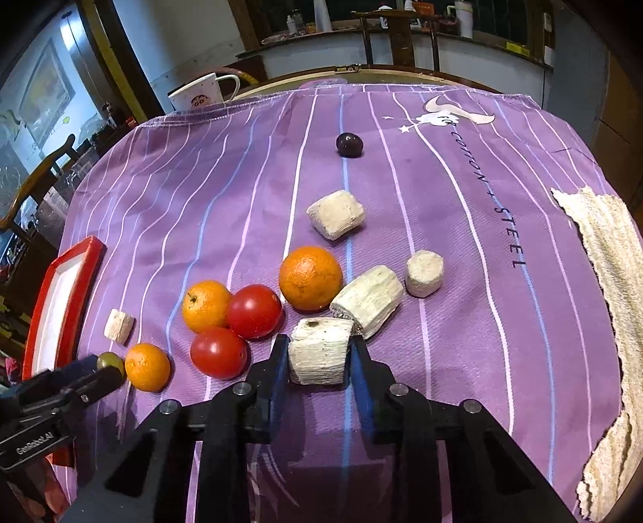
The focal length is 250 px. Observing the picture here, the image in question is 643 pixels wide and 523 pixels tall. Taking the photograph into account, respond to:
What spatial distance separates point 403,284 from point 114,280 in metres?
0.279

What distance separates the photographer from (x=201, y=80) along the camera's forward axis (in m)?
0.297

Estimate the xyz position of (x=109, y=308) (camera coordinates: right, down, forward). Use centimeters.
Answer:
(-21.4, 3.1, 18.4)

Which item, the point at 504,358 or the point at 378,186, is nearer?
the point at 504,358

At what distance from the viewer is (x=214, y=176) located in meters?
0.255

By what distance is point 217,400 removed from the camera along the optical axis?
0.225 feet

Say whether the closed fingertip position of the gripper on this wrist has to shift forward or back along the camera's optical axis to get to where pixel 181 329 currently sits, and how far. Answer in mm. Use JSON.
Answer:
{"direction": "forward", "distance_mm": 24}

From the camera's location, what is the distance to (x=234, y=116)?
1.174 feet

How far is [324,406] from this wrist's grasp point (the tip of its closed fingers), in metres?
0.033

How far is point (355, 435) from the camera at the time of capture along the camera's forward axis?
0.104m

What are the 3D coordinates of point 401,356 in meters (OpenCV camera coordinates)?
(0.044, 0.041, 0.121)

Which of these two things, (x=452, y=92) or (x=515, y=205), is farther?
(x=452, y=92)

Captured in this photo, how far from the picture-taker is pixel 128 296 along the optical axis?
185mm

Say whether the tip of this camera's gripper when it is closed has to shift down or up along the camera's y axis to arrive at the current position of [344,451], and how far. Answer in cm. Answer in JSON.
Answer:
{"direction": "down", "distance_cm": 4.9}

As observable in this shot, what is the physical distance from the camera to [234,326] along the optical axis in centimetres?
12.9

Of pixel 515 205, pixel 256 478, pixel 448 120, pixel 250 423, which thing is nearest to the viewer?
pixel 250 423

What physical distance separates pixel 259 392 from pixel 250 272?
0.105m

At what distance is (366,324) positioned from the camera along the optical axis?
0.116 metres

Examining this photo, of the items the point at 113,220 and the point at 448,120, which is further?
the point at 113,220

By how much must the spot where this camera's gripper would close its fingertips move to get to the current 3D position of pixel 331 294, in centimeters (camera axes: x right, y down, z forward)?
(0.6, -2.7, 0.2)

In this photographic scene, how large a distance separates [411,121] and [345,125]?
8.3cm

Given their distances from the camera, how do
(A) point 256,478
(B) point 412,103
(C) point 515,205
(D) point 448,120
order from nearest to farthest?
(A) point 256,478 < (C) point 515,205 < (D) point 448,120 < (B) point 412,103

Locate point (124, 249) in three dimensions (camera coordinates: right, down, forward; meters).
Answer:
(-0.229, -0.034, 0.224)

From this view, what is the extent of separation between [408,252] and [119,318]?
0.752 ft

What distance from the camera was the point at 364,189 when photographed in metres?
0.191

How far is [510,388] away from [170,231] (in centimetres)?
29.8

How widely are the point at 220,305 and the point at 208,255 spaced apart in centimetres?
6.6
